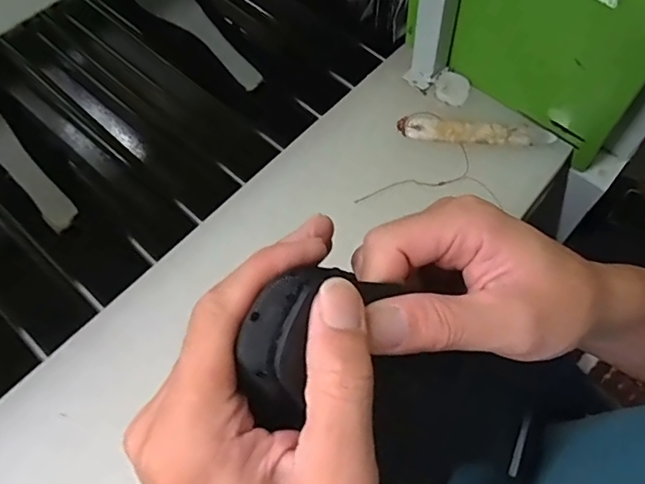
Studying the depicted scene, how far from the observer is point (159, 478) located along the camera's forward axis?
17.5 cm

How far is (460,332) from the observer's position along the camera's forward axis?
209 mm

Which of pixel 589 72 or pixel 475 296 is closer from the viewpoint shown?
pixel 475 296

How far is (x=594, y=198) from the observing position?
553 mm

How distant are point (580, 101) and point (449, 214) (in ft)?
1.129

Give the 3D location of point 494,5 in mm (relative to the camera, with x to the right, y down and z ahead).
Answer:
(159, -218, 449)

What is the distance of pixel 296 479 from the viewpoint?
17.7cm

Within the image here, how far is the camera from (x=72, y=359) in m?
0.484

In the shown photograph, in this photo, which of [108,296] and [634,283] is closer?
[634,283]

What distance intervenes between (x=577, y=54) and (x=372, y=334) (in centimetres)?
37.5

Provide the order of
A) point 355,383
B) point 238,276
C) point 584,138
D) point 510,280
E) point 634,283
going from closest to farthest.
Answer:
point 355,383, point 238,276, point 510,280, point 634,283, point 584,138

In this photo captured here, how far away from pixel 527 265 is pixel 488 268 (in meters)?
0.018

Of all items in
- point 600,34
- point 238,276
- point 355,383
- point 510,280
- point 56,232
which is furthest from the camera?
point 56,232

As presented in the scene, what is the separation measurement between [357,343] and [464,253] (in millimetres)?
75

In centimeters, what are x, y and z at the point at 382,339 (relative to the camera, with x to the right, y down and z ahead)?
(2.4, 3.9, 20.6)

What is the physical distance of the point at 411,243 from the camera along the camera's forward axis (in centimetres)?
22.2

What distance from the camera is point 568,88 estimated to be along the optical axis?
474 millimetres

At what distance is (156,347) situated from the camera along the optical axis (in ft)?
1.689

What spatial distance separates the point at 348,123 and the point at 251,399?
0.430 metres

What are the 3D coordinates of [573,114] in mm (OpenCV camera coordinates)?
(258, -130, 497)

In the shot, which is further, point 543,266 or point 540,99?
point 540,99

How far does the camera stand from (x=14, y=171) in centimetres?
57.0
